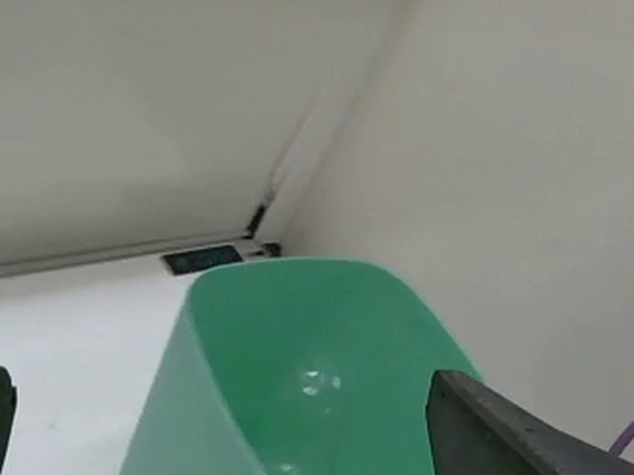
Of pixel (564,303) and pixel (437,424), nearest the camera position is pixel (437,424).
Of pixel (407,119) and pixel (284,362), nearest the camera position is pixel (284,362).
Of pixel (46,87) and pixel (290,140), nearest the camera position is pixel (46,87).
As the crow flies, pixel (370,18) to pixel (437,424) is 740 mm.
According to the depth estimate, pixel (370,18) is 831 mm from the camera.
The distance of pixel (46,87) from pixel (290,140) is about 331 mm.
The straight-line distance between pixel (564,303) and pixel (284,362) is 305 mm.
